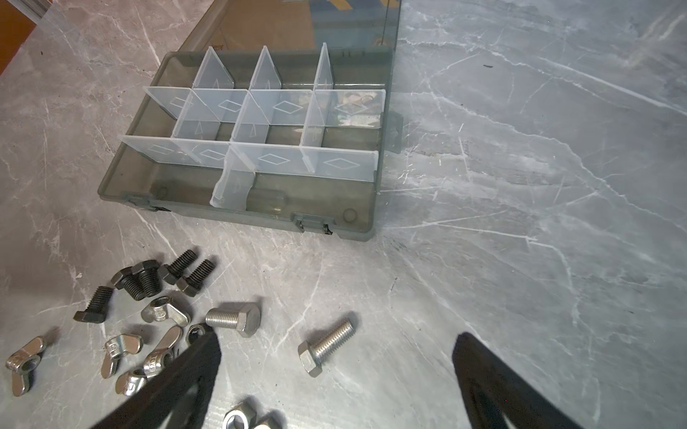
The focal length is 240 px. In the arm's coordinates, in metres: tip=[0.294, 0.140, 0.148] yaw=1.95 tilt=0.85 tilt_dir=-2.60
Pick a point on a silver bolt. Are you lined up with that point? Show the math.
Silver bolt: pixel (311, 353)
Where the gripper would land, going straight down: (360, 323)
Error right in the picture ≈ -0.040 m
Error up in the picture ≈ -0.020 m
Picture right, in the arm's axes = (cos(yaw), sin(yaw)) = (cos(1.95), sin(1.95)) = (-0.370, 0.929)
Picture up, in the arm's axes = (-sin(yaw), cos(yaw)) = (-0.929, -0.370)
Move = error right × picture right + error up × picture up = -0.040 × (-0.370, 0.929) + (-0.020) × (-0.929, -0.370) = (0.033, -0.030) m
Target = tip + move = (0.294, 0.140) + (0.033, -0.030) = (0.327, 0.110) m
Length of the move = √(0.033² + (-0.030)²) = 0.045 m
Lined up (within 0.02 m)? 0.045 ≥ 0.02, so no
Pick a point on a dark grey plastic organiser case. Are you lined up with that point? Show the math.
Dark grey plastic organiser case: pixel (323, 204)
Where the gripper would land, going straight down: (360, 323)
Error right in the picture ≈ -0.036 m
Error up in the picture ≈ 0.112 m
Picture right, in the arm's axes = (cos(yaw), sin(yaw)) = (cos(1.95), sin(1.95)) = (-0.370, 0.929)
Picture up, in the arm's axes = (-sin(yaw), cos(yaw)) = (-0.929, -0.370)
Move = error right × picture right + error up × picture up = -0.036 × (-0.370, 0.929) + 0.112 × (-0.929, -0.370) = (-0.091, -0.075) m
Target = tip + move = (0.294, 0.140) + (-0.091, -0.075) = (0.203, 0.065) m
Length of the move = √((-0.091)² + (-0.075)²) = 0.118 m
Lined up (within 0.02 m)? 0.118 ≥ 0.02, so no
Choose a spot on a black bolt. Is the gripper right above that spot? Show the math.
Black bolt: pixel (91, 315)
Where the gripper would land, going straight down: (360, 323)
Error right in the picture ≈ -0.277 m
Error up in the picture ≈ 0.007 m
Picture right, in the arm's axes = (cos(yaw), sin(yaw)) = (cos(1.95), sin(1.95)) = (-0.370, 0.929)
Picture up, in the arm's axes = (-sin(yaw), cos(yaw)) = (-0.929, -0.370)
Move = error right × picture right + error up × picture up = -0.277 × (-0.370, 0.929) + 0.007 × (-0.929, -0.370) = (0.096, -0.260) m
Target = tip + move = (0.294, 0.140) + (0.096, -0.260) = (0.390, -0.120) m
Length of the move = √(0.096² + (-0.260)²) = 0.277 m
Lined up (within 0.02 m)? 0.277 ≥ 0.02, so no
